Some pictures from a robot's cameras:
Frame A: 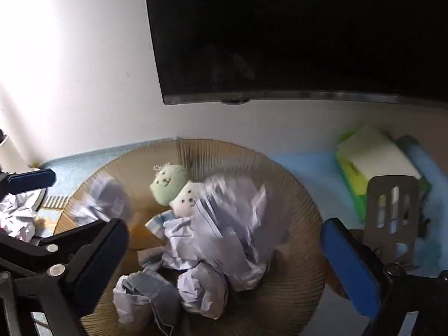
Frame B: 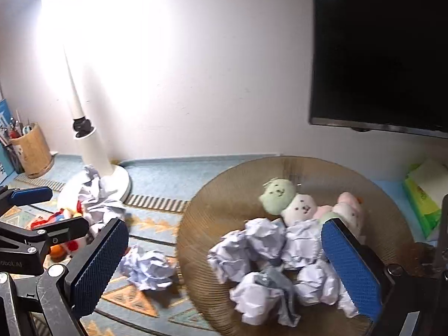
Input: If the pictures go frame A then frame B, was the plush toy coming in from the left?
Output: Yes.
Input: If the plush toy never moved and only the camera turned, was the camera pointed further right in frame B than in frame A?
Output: No.
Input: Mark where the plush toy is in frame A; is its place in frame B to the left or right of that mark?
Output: Right.
